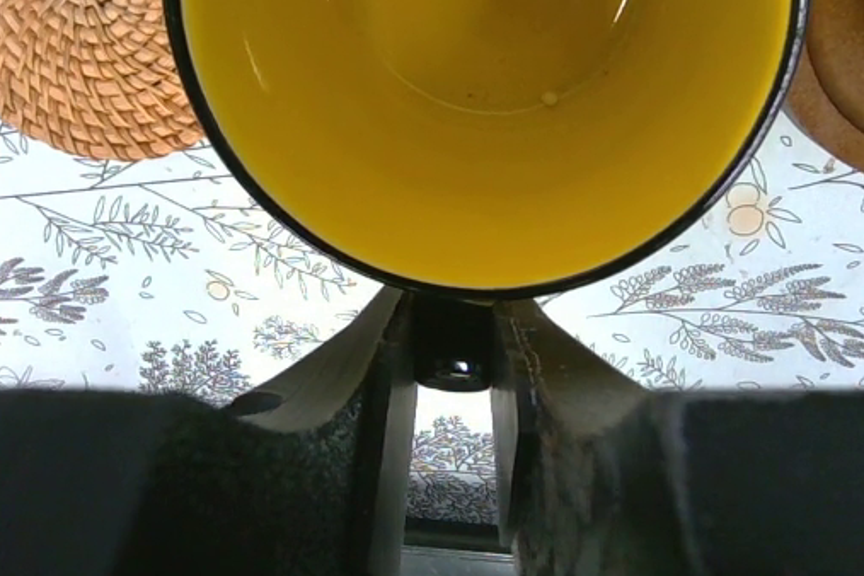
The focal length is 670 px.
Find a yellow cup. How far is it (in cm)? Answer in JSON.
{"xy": [488, 19], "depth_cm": 17.1}
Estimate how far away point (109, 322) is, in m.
0.23
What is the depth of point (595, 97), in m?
0.15
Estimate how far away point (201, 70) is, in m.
0.10
